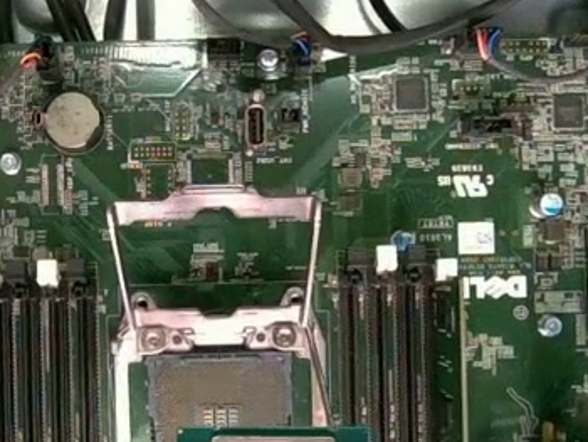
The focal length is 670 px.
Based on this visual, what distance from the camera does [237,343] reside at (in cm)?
23.2

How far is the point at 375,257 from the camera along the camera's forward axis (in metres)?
0.230

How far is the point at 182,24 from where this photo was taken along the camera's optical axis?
259 mm

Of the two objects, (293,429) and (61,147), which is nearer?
(293,429)

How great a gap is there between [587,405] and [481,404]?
0.037m

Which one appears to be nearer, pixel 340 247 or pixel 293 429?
pixel 293 429

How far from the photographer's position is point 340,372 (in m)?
0.238

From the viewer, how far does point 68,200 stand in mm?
235

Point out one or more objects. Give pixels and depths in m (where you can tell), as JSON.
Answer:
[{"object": "cpu cover", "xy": [219, 197]}, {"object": "motherboard", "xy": [368, 145], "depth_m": 0.249}]

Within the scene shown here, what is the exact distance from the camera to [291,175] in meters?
0.245

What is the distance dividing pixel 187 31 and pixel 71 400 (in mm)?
145

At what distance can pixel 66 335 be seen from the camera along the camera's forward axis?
228 mm

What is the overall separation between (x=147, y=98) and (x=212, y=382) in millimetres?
105

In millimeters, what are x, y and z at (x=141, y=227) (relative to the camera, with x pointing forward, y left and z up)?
(237, 55, -2)

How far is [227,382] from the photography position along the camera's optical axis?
0.760 ft

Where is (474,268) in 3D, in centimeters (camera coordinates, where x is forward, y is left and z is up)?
(24.9, -6.5, -1.8)

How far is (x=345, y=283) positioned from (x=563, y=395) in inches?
3.57

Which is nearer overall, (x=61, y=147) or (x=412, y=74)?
(x=61, y=147)
